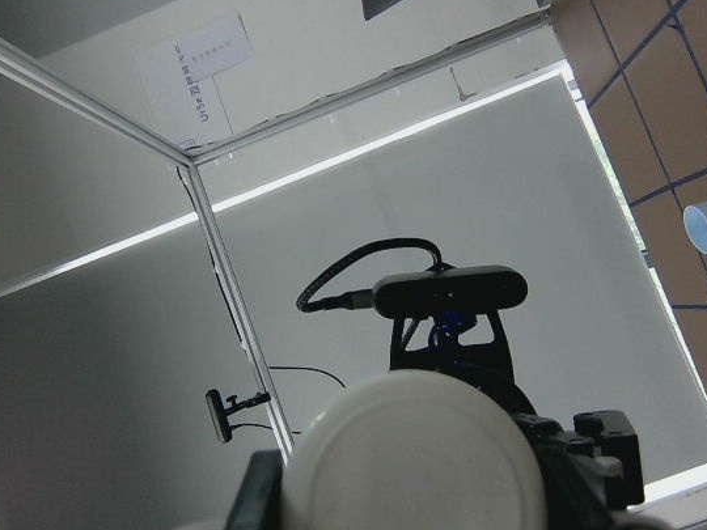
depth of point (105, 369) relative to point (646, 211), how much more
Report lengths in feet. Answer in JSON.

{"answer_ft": 3.3}

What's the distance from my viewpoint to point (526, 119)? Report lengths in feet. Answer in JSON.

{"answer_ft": 6.6}

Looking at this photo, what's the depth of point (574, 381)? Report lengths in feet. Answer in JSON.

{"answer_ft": 6.4}

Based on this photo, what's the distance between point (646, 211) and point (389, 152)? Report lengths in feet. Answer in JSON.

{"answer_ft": 3.2}

